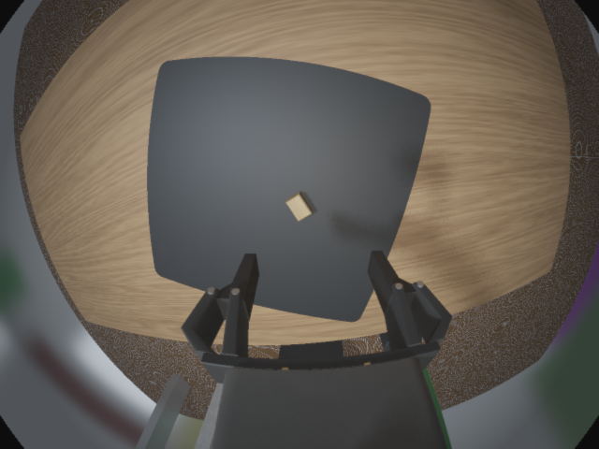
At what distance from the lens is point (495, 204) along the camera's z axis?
11.20 inches

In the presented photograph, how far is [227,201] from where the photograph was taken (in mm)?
320

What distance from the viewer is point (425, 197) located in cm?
29.5

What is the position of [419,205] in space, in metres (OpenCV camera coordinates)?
(0.182, -0.029, 0.300)

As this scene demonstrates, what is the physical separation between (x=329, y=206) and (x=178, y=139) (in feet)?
0.84

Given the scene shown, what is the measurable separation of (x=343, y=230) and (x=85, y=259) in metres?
0.69

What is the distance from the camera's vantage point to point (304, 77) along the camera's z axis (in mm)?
249

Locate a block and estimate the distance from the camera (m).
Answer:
(299,206), 0.293 m

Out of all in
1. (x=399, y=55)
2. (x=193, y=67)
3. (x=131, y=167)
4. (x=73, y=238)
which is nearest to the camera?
(x=399, y=55)

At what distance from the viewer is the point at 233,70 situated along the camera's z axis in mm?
249

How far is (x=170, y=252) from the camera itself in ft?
1.20

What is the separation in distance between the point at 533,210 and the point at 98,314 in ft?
4.20

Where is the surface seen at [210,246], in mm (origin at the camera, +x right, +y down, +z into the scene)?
(-151, 37, 352)

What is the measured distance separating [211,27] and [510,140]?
52.5 cm

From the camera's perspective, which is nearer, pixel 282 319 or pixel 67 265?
pixel 282 319

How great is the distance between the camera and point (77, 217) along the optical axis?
0.36m

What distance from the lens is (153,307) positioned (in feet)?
1.42

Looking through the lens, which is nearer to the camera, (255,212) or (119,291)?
(255,212)
